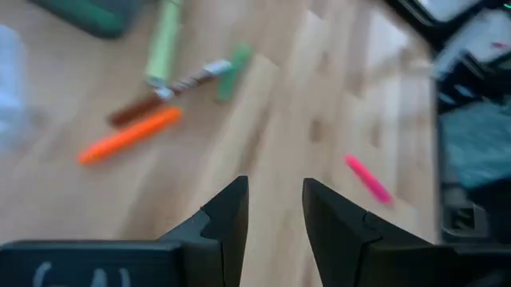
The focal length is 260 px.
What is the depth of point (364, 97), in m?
0.400
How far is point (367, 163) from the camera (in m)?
0.355
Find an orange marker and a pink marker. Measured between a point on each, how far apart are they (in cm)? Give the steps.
Orange marker: pixel (142, 130), depth ~ 21.8 cm
Pink marker: pixel (375, 186), depth ~ 34.3 cm
Offset in the image plane ~ 26.3 cm
Depth offset = 34.3 - 21.8 = 12.5 cm
Straight-line distance = sqrt(offset in the image plane**2 + depth offset**2) = sqrt(26.3**2 + 12.5**2) = 29.1 cm
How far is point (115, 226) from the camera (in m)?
0.195
